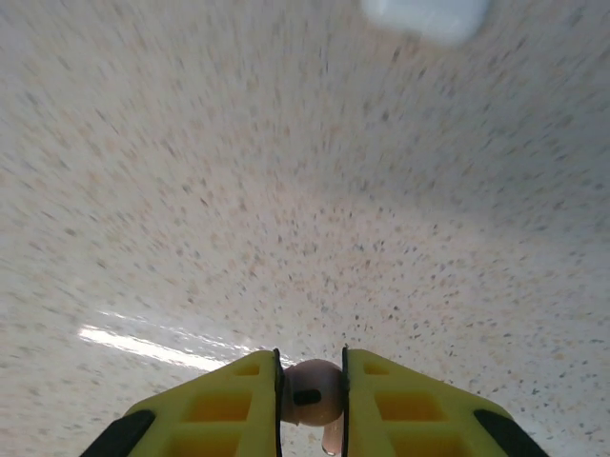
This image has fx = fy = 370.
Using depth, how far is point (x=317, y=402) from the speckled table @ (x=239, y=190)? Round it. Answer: 5 inches.
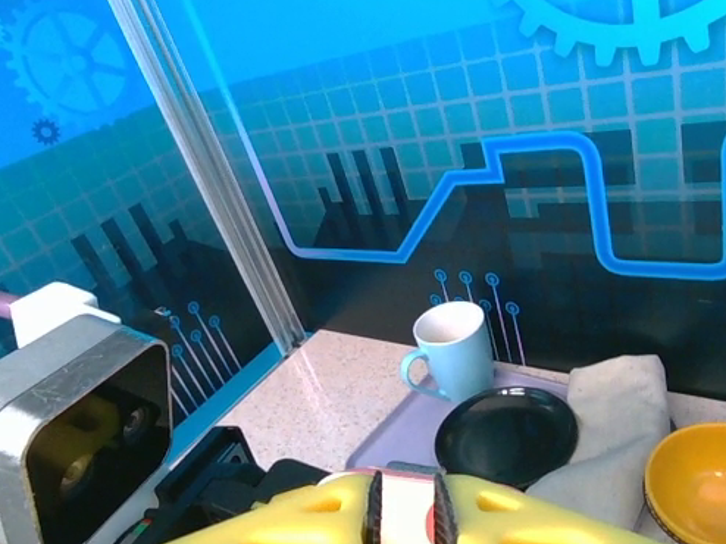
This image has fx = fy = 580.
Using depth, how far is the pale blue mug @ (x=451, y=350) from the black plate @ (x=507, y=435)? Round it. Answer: 4 inches.
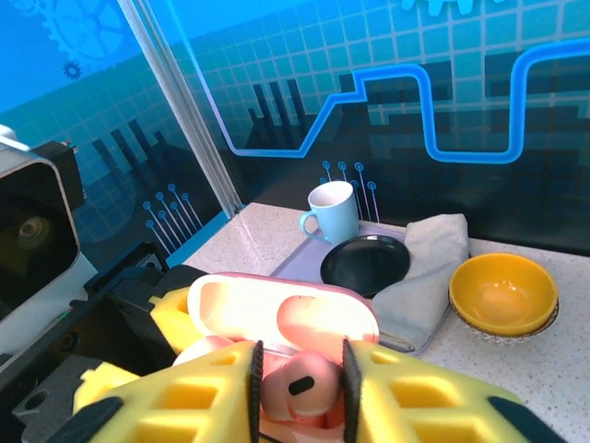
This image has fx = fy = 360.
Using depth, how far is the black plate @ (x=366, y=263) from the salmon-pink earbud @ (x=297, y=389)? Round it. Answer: 21 inches.
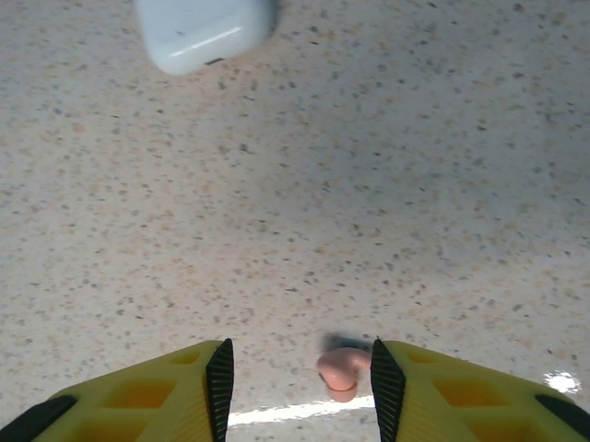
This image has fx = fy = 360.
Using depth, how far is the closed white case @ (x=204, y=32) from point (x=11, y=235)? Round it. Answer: 7 inches.
